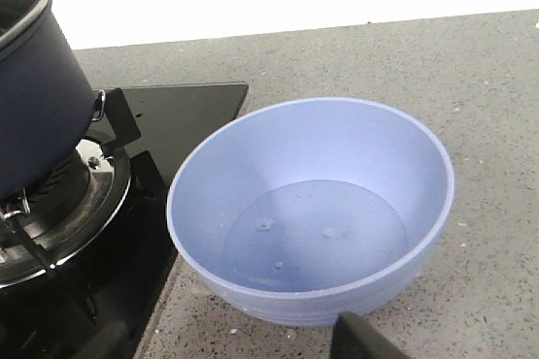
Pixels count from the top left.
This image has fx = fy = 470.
Input: Can I get the width of the light blue bowl seen at (309, 208) in centimetres?
Output: Approximately 13.9 centimeters
Input: For this image, determine the depth of the pot seen at (7, 96). Answer in centimetres.
Output: Approximately 28.0 centimeters
